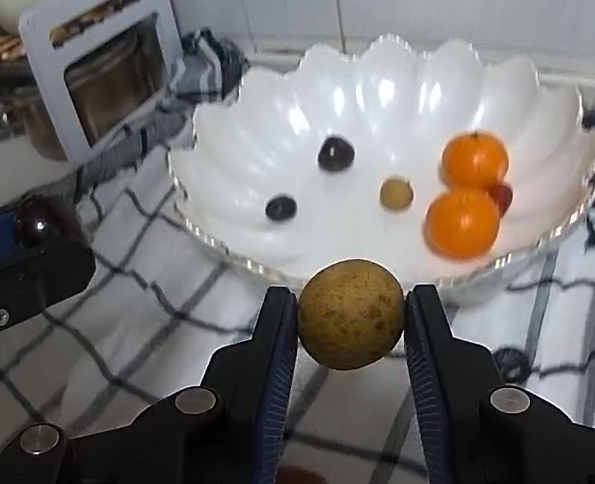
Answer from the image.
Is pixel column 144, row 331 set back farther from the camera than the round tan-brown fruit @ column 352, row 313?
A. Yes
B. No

A

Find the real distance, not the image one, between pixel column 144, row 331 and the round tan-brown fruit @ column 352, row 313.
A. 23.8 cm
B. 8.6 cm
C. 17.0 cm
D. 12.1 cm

A

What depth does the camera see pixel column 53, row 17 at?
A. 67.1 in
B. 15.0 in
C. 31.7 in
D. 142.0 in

B

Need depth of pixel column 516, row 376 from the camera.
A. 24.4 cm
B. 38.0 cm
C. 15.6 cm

A

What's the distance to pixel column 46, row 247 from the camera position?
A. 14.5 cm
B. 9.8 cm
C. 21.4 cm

A

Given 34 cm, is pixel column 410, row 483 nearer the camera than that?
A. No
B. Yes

B

